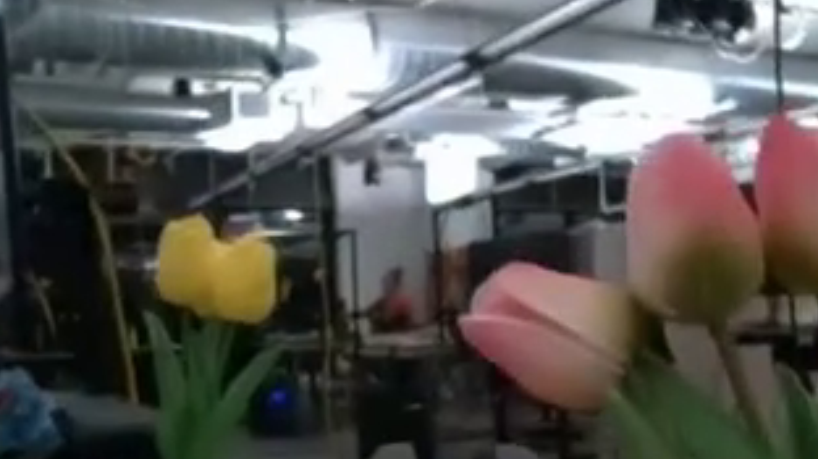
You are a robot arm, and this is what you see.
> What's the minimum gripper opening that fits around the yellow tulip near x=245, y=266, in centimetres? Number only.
3.5
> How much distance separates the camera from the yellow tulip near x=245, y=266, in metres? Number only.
0.464
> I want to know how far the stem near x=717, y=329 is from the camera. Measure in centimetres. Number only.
21.1
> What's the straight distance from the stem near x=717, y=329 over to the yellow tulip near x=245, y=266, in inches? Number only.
11.8
